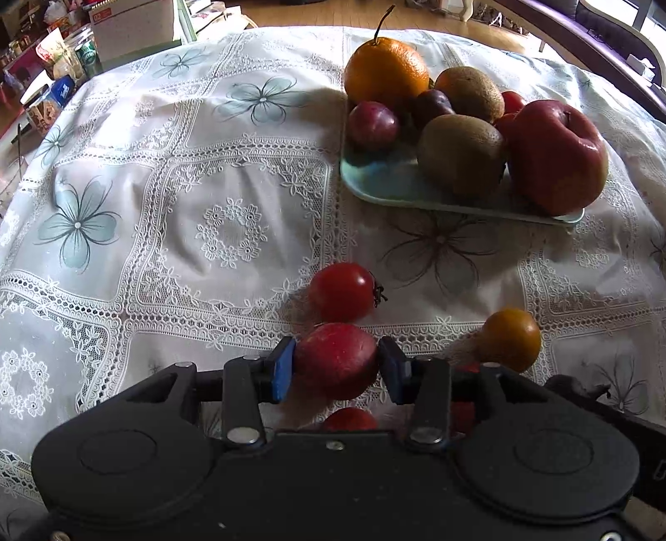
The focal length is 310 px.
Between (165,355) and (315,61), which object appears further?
(315,61)

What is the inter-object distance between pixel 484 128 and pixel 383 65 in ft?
0.274

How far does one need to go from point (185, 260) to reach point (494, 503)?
0.627 feet

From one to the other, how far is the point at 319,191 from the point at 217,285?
0.084 m

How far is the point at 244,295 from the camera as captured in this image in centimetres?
17.4

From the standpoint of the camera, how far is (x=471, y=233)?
18.2 centimetres

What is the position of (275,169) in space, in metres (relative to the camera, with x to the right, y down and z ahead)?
(-0.040, -0.067, 0.193)

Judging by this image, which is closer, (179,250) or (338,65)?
(179,250)

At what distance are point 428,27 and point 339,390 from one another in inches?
76.94

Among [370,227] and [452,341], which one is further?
[370,227]

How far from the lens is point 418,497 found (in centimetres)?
4.3

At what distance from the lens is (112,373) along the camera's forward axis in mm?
137

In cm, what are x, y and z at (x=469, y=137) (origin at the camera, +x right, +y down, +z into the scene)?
(7.8, -7.9, 15.8)

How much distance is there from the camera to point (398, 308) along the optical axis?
174 mm

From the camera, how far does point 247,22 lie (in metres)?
0.763

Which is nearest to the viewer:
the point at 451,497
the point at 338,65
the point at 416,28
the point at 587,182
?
the point at 451,497

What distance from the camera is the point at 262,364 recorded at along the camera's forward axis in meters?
0.104

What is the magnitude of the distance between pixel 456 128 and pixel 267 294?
149mm

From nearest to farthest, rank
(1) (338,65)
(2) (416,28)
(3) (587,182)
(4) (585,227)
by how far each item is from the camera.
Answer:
(3) (587,182) → (4) (585,227) → (1) (338,65) → (2) (416,28)

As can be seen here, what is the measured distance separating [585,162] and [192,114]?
0.287m

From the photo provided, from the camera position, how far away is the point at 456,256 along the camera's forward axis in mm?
180

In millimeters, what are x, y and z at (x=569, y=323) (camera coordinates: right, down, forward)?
(152, 34, 159)

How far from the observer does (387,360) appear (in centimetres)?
12.0
